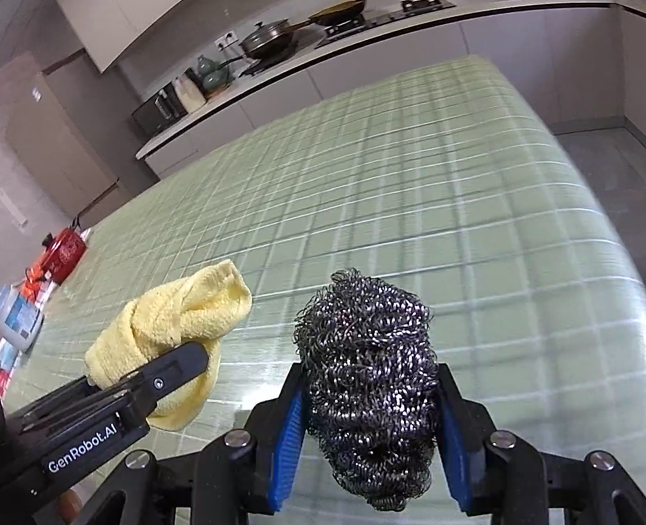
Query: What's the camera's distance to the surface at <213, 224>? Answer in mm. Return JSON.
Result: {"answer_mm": 452}
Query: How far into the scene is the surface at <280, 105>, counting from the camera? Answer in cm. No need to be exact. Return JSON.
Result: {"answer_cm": 172}
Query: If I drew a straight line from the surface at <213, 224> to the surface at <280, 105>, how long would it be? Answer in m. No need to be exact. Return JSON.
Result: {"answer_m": 1.50}
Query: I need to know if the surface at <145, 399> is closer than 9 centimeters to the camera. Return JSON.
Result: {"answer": false}
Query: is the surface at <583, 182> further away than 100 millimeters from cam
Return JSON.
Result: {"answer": true}
